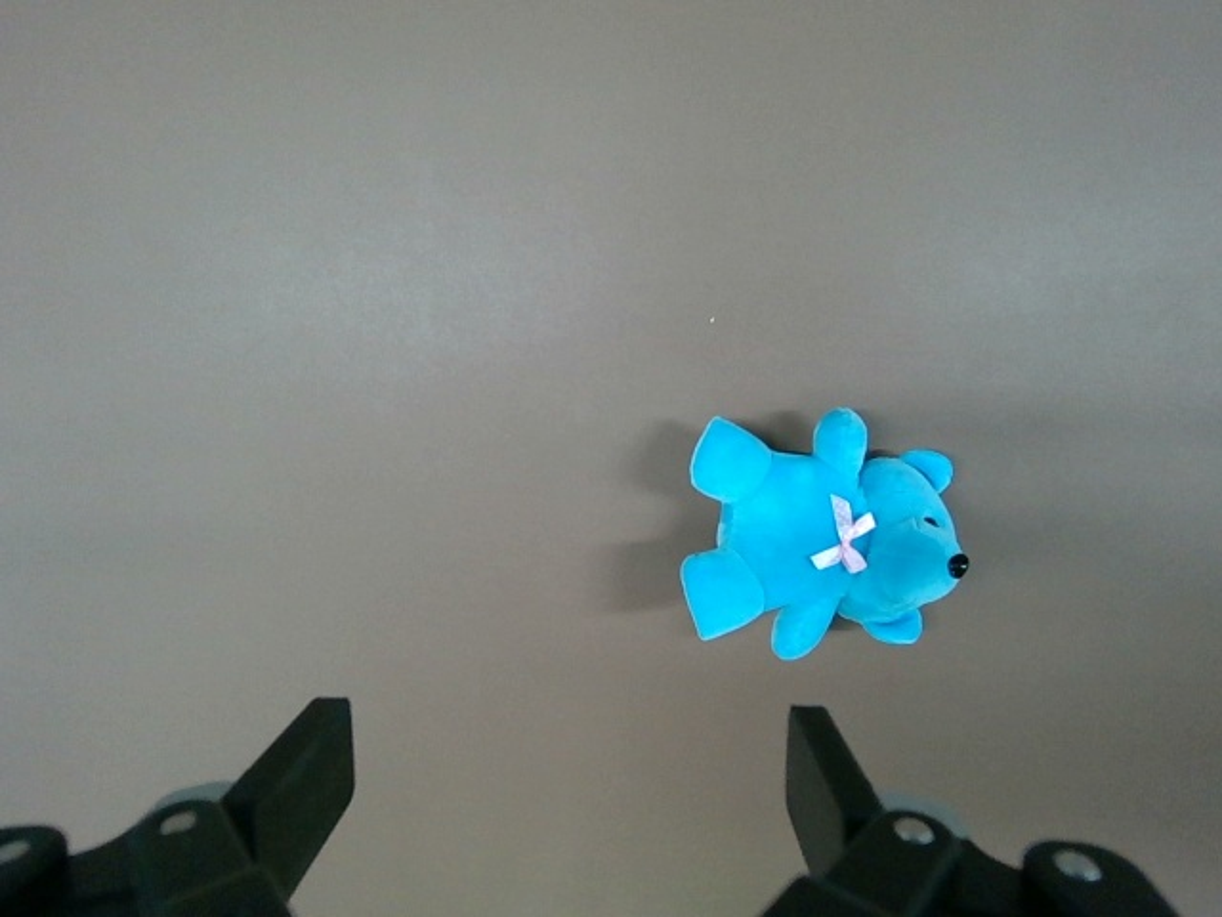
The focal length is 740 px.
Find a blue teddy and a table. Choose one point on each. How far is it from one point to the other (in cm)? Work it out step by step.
Blue teddy: at (823, 547), depth ≈ 50.7 cm
Table: at (382, 285), depth ≈ 53.1 cm
Offset across the image ≈ 36.1 cm
Depth offset = 53.1 − 50.7 = 2.4 cm
Distance = √(offset across the image² + depth offset²) = √(36.1² + 2.4²) = 36.2 cm
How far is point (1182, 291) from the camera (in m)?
0.51
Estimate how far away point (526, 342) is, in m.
0.54
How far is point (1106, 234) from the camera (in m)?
0.51
